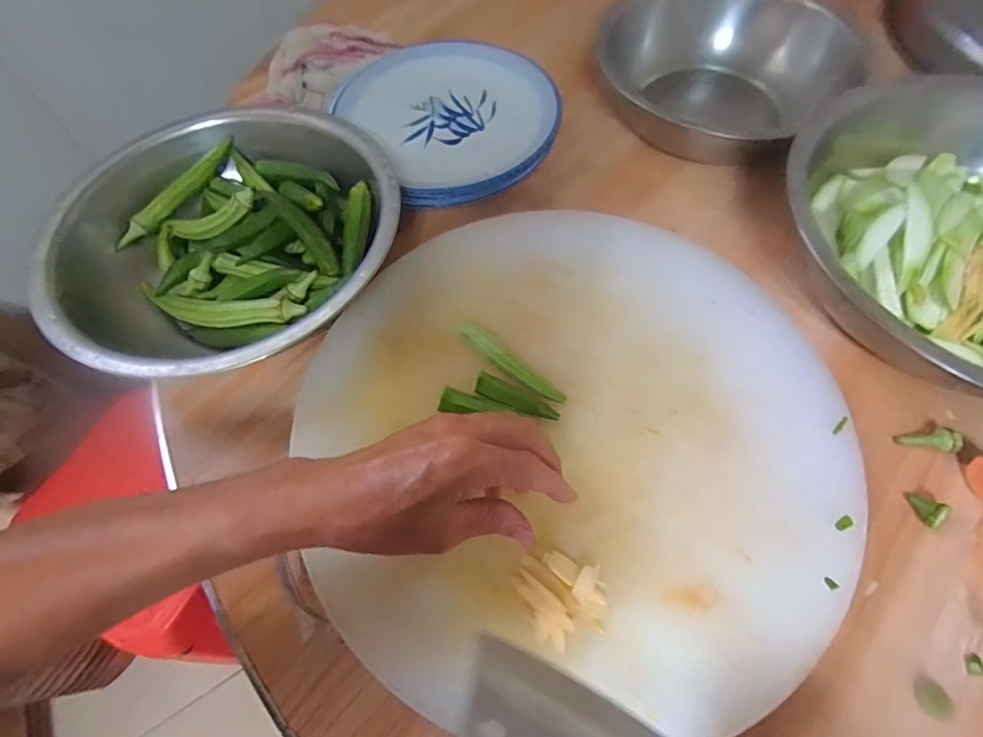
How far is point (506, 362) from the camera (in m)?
0.372
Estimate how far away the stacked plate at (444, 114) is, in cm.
53.4
